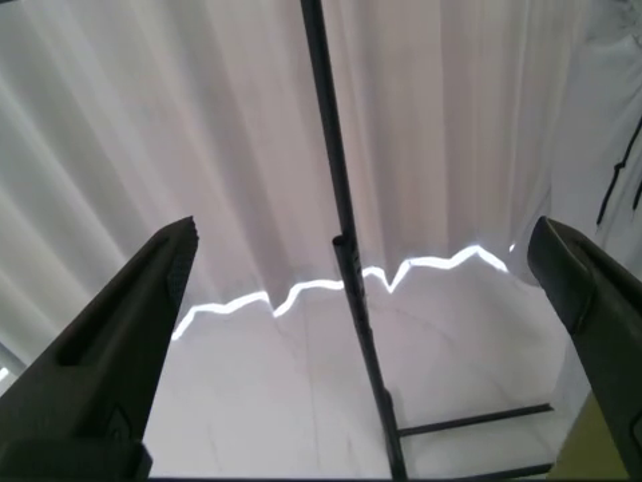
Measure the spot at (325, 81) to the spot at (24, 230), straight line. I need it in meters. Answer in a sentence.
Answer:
The direct distance between the spot at (325, 81) and the spot at (24, 230) works out to 1.16 m.
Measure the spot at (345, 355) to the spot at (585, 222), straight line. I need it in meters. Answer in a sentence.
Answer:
The direct distance between the spot at (345, 355) and the spot at (585, 222) works out to 0.88 m.
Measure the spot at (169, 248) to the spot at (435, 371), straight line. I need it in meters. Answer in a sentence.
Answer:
The direct distance between the spot at (169, 248) and the spot at (435, 371) works out to 1.22 m.
